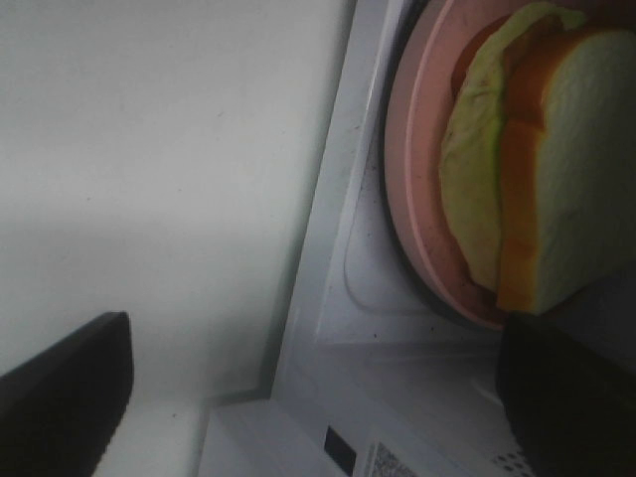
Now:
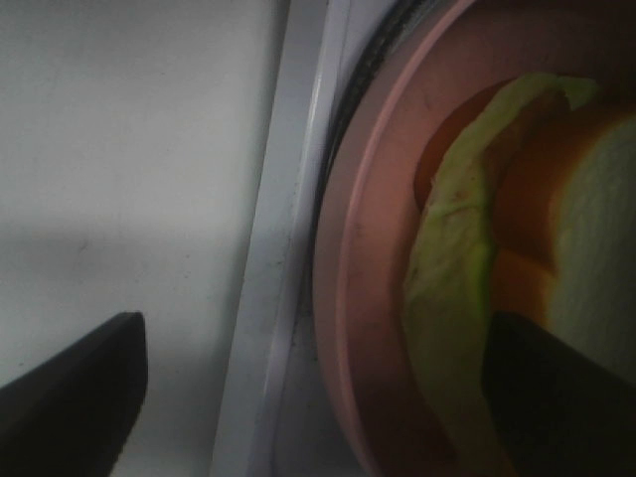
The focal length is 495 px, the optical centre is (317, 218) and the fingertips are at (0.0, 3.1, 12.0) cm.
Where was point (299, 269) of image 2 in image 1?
[370, 135]
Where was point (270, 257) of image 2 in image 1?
[349, 125]
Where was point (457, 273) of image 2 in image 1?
[478, 138]
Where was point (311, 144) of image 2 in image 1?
[385, 43]
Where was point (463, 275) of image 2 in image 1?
[482, 140]
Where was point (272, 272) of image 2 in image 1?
[350, 135]
